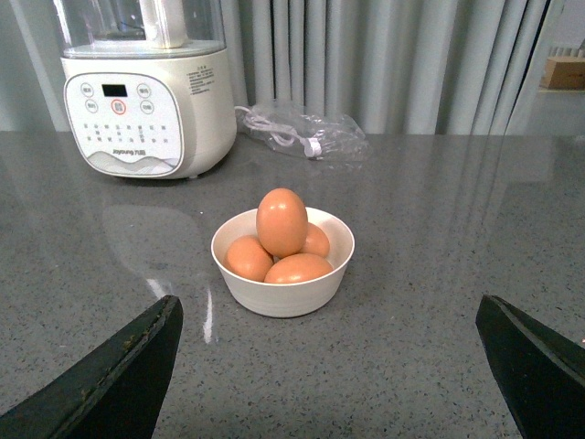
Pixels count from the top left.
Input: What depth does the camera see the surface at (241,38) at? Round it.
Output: 65 cm
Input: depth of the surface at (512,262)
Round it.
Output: 35 cm
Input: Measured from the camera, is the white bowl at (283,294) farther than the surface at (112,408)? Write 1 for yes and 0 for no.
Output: 1
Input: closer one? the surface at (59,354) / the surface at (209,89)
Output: the surface at (59,354)
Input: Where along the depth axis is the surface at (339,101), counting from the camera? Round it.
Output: 69 cm
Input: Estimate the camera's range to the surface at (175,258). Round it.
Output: 36 cm
